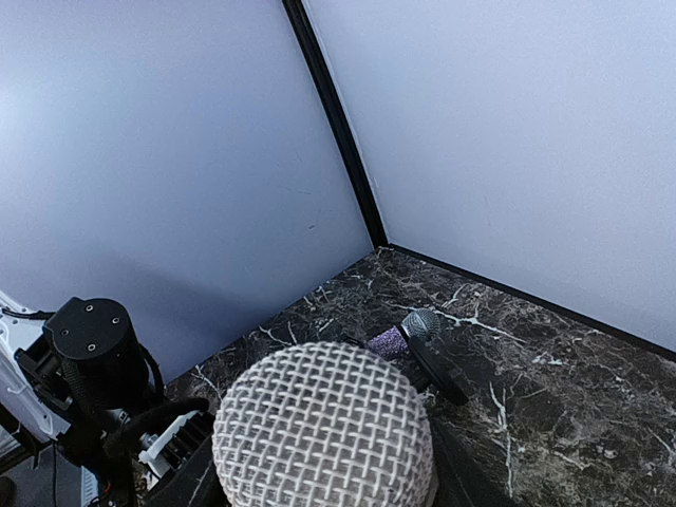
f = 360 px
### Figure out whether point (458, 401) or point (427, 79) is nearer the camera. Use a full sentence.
In the depth comparison of point (427, 79) and point (458, 401), the closer one is point (458, 401).

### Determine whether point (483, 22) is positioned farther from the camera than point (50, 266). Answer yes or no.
no

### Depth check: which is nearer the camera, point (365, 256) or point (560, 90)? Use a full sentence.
From the camera's viewpoint, the closer of point (365, 256) and point (560, 90) is point (560, 90).

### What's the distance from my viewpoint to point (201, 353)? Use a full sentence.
Point (201, 353) is at a depth of 765mm.

